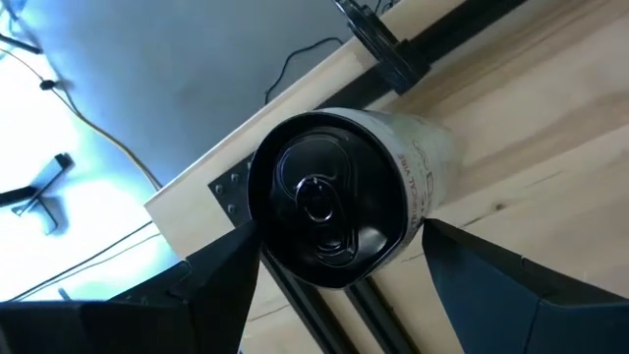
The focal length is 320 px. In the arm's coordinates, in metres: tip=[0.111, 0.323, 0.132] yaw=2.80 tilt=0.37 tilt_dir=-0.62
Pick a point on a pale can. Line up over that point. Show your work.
Pale can: pixel (338, 197)
Spot straight below the gripper: (346, 235)
Error right in the picture: about 0.000 m
Error up in the picture: about 0.017 m
Picture right, in the arm's axes = (cos(yaw), sin(yaw)) = (cos(2.80), sin(2.80)) = (-0.942, 0.335)
Picture up, in the arm's axes = (-sin(yaw), cos(yaw)) = (-0.335, -0.942)
Move = error right * picture right + error up * picture up = 0.000 * (-0.942, 0.335) + 0.017 * (-0.335, -0.942) = (-0.006, -0.016) m
New position = tip + move = (0.111, 0.323) + (-0.006, -0.016) = (0.105, 0.307) m
Length of the move = sqrt((-0.006)^2 + (-0.016)^2) = 0.017 m
Lined up before moving (within 0.02 m)? 0.017 < 0.02, so yes
